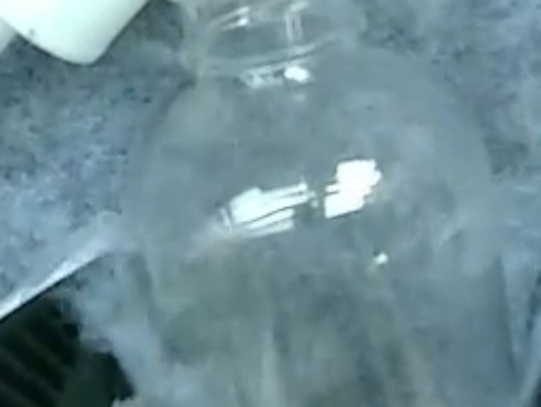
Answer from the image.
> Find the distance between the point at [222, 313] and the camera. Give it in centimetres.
Looks like 11.5cm.
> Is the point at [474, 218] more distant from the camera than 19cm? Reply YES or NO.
NO
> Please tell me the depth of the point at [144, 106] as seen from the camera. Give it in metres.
About 0.121m from the camera.
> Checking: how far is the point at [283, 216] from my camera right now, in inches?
Somewhere near 4.3in.
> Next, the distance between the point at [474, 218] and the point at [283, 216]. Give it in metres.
Roughly 0.024m.
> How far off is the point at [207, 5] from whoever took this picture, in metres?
That's 0.107m.
